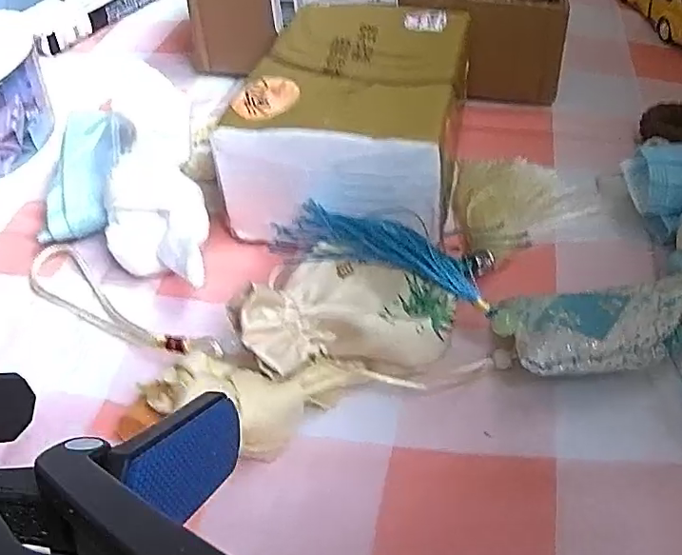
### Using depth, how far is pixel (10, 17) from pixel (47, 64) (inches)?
roughly 4.1 inches

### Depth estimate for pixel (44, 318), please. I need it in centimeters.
roughly 29.4 centimeters

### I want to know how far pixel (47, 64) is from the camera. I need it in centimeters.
roughly 48.8 centimeters

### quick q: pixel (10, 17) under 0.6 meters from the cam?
yes

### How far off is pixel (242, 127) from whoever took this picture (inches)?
roughly 11.1 inches

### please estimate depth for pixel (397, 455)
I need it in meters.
roughly 0.232 meters

